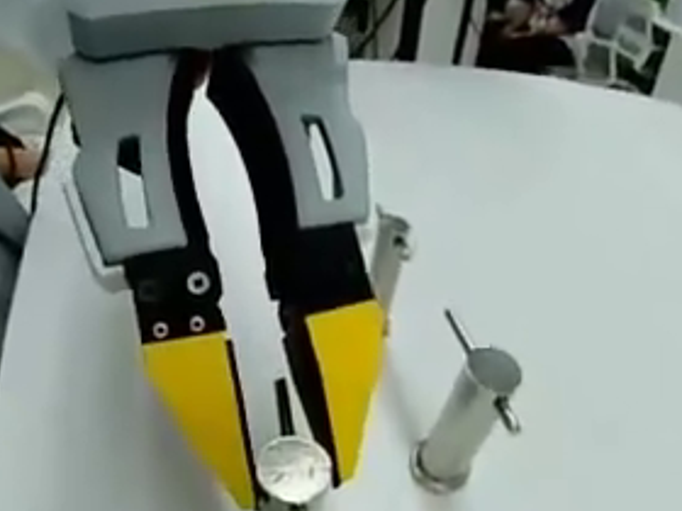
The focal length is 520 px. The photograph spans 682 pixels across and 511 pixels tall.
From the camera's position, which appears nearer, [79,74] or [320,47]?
[79,74]

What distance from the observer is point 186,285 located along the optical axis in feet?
0.396

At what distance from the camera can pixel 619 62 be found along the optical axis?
2.625 metres

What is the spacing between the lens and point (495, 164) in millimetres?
418

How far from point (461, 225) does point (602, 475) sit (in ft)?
0.608

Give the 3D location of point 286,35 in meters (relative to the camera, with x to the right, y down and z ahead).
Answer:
(-0.014, -0.064, 0.140)

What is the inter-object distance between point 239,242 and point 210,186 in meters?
0.066

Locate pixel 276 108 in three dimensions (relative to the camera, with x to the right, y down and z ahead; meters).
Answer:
(-0.017, -0.042, 0.141)

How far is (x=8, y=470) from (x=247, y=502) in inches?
4.85

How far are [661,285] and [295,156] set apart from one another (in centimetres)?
30.7

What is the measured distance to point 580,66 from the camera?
2102 mm

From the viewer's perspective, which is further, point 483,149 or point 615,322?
point 483,149

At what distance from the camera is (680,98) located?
2651 mm

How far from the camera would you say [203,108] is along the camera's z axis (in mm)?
442

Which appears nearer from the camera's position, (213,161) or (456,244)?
(456,244)

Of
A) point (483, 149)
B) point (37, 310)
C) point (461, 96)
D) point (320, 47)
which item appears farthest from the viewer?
point (461, 96)

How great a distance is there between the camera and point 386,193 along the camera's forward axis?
355mm

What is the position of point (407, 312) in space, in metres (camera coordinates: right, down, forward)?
(0.035, 0.029, 0.265)

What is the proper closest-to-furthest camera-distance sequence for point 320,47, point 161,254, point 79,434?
1. point 161,254
2. point 320,47
3. point 79,434

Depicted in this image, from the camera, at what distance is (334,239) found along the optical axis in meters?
0.137

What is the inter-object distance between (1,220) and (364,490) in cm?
26.4

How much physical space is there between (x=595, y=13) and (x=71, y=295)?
2.591m

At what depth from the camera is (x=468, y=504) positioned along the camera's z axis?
183mm
